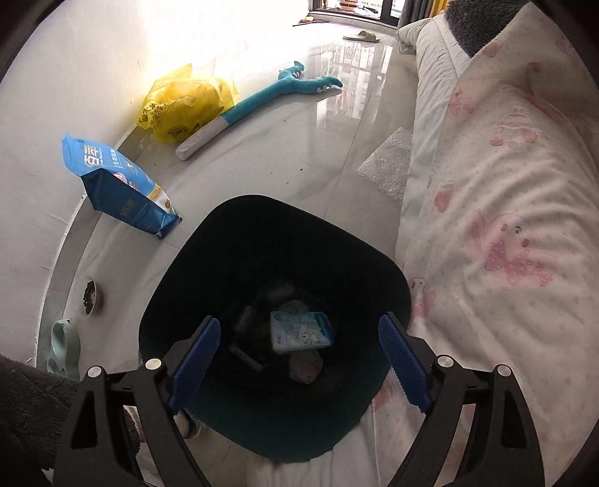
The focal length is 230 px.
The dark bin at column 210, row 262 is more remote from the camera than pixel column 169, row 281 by 2.0 inches.
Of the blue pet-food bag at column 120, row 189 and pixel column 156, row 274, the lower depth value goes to the blue pet-food bag at column 120, row 189.
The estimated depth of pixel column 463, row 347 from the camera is 4.0 inches.
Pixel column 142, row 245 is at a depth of 20.5 inches.
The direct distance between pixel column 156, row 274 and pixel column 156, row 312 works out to 14.4 inches.
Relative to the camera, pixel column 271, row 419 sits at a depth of 8.5 inches.
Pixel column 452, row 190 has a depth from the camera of 6.7 inches.
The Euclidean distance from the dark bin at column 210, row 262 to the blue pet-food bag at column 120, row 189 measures 11.4 inches.
